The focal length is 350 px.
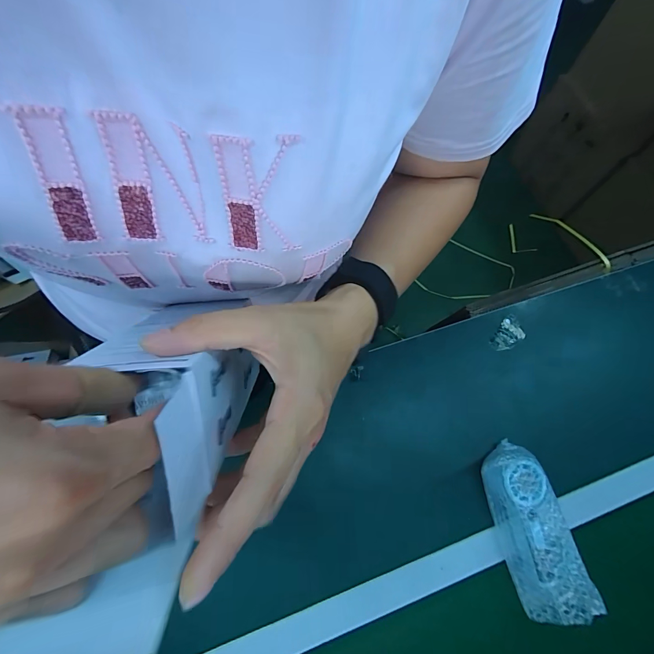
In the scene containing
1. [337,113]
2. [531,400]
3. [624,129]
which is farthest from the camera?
[624,129]

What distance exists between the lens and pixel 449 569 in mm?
471

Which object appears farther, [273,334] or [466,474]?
[466,474]

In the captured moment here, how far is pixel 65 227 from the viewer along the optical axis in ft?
0.504

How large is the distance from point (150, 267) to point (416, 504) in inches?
18.89

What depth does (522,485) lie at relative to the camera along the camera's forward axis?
17.99 inches

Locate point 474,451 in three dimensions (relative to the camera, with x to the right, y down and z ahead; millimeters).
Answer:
(229, 194, 538)

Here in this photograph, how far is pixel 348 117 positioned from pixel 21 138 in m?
0.126

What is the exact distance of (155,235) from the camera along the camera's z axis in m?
0.170

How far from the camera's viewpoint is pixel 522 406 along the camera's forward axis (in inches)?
22.34

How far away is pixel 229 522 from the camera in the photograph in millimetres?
135

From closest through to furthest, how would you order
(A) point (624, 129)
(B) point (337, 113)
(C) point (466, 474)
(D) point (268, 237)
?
1. (B) point (337, 113)
2. (D) point (268, 237)
3. (C) point (466, 474)
4. (A) point (624, 129)

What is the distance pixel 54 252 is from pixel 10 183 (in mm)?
35

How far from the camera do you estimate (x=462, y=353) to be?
604 mm

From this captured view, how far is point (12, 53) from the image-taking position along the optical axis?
11.6cm

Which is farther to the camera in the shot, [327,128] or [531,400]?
[531,400]

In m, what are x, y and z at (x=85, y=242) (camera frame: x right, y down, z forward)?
(-0.113, -0.039, 0.162)

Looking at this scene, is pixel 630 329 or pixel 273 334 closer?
pixel 273 334

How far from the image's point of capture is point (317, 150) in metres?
0.151

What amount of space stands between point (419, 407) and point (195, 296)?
423mm

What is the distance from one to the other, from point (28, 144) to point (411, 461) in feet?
1.768

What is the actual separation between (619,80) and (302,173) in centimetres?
193.5

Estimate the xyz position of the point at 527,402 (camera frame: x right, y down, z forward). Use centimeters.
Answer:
(33.1, 12.5, 57.2)
